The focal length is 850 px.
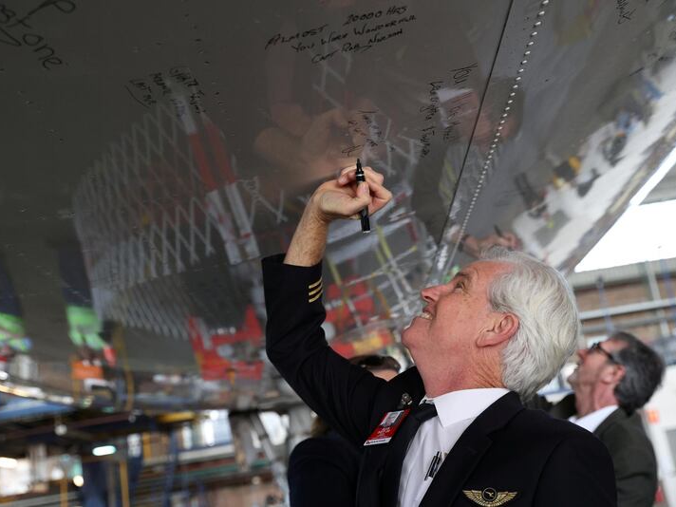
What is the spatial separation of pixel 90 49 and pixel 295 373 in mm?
1092

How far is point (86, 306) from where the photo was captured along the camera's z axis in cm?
495

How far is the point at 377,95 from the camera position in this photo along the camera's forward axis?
268cm

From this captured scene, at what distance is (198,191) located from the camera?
327 cm

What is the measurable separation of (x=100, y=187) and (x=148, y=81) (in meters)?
0.85

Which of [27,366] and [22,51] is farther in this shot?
[27,366]

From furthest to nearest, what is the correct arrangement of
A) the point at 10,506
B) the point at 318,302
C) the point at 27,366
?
1. the point at 10,506
2. the point at 27,366
3. the point at 318,302

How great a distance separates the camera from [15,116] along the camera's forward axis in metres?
2.45

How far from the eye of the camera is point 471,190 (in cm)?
387

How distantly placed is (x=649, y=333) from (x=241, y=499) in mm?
17123

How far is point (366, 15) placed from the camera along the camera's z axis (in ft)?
7.36

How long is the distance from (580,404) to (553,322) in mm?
2270

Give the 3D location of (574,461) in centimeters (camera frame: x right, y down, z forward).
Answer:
(52, 46, 187)

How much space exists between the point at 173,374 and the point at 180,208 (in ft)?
15.9

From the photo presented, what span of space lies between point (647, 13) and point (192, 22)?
56.5 inches

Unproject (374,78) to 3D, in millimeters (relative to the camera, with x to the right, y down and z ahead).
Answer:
(111, -530, 2574)

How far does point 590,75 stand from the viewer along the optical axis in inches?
118

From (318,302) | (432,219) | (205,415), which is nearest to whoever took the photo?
(318,302)

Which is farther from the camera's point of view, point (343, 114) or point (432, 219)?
point (432, 219)

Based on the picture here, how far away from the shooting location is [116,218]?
11.3 ft

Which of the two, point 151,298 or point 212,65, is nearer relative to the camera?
point 212,65

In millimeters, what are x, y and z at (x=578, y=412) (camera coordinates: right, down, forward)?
(1252, 827, 4426)

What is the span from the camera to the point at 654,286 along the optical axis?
3421cm
